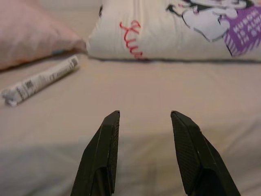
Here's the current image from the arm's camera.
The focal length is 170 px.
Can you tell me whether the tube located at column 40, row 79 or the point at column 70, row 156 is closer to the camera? The point at column 70, row 156, it seems.
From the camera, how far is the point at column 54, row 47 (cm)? Looks like 34.9 cm.
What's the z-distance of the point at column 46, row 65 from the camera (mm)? 345 mm from the camera.
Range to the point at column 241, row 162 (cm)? I'd say 23.5 cm.
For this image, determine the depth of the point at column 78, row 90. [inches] Around 10.6 in.
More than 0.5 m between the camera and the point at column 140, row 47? No
